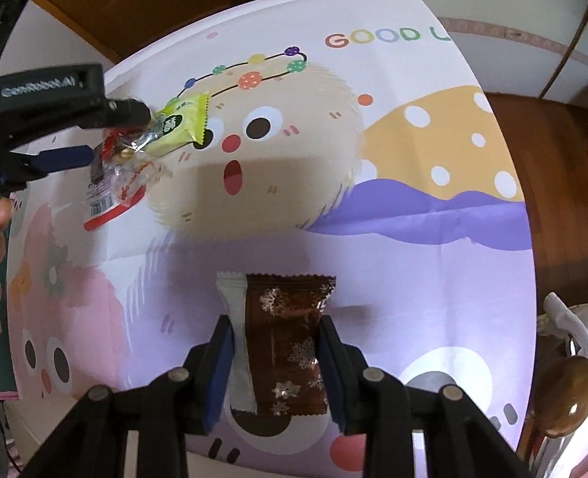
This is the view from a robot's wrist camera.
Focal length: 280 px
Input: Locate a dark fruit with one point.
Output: Can't see any dark fruit.
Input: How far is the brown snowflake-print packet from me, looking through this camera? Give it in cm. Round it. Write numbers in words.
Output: Eleven centimetres.
